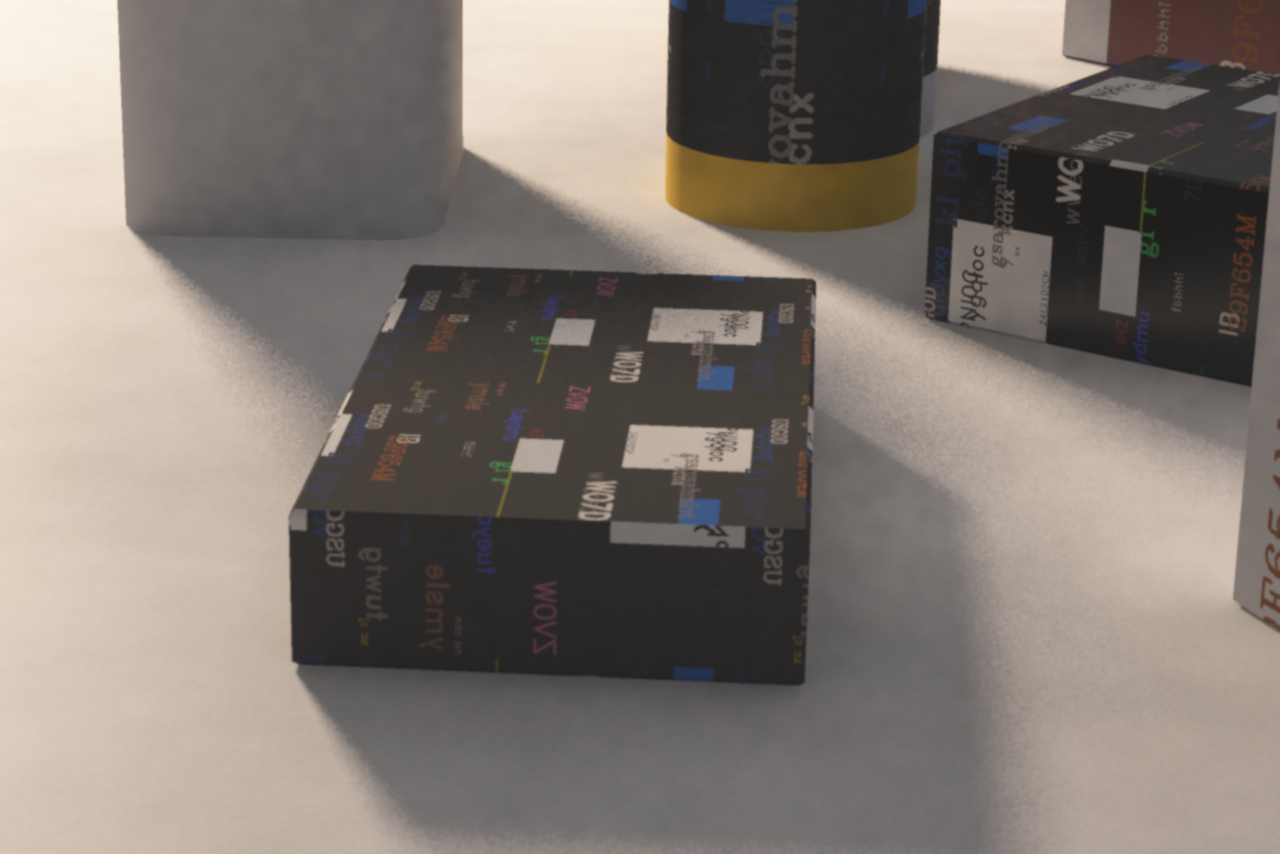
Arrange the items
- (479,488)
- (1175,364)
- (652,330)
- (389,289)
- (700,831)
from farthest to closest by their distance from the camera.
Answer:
(389,289)
(1175,364)
(652,330)
(479,488)
(700,831)

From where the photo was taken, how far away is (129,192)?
2.074 ft

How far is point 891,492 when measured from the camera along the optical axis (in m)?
0.491

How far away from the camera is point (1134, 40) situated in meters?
0.798

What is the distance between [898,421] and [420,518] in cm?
13.7

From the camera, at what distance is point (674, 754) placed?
395mm

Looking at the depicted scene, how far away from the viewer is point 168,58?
617 millimetres

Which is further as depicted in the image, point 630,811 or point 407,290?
point 407,290

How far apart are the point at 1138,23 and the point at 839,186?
189mm

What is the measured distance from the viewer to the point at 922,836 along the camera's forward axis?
374 millimetres

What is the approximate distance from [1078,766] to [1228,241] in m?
0.174

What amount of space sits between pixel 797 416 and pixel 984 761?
7.8cm

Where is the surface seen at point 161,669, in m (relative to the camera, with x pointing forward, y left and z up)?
(0.418, 0.067, -0.034)

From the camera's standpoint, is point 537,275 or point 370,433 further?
point 537,275

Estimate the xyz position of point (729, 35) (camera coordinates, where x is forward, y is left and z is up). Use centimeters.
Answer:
(63.2, -1.9, 8.3)

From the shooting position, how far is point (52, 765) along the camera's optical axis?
38.9 centimetres

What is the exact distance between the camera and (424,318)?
0.498 meters
